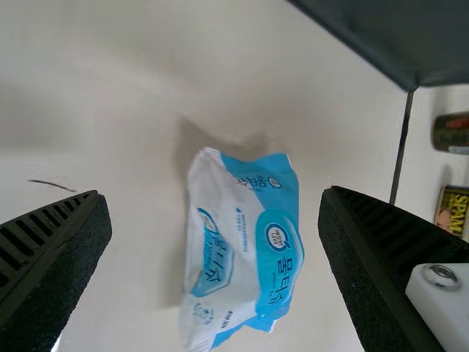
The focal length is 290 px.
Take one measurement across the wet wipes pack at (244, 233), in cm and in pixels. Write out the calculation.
Real size ≈ 11.0 cm
Endpoints: (238, 329), (249, 161)
Apparent size = √((249 − 238)² + (329 − 161)²) = 168 px
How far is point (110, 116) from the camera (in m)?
0.172
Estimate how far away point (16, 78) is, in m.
0.144
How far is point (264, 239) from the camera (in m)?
0.170
